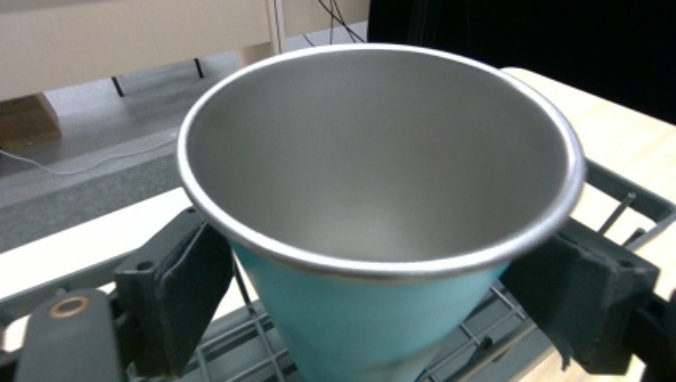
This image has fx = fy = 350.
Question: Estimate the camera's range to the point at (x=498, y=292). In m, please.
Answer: 0.193 m

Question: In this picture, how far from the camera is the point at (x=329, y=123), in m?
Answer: 0.106 m

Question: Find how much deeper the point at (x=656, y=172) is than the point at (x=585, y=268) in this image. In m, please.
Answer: 0.243 m

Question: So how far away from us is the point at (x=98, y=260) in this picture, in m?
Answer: 0.247 m

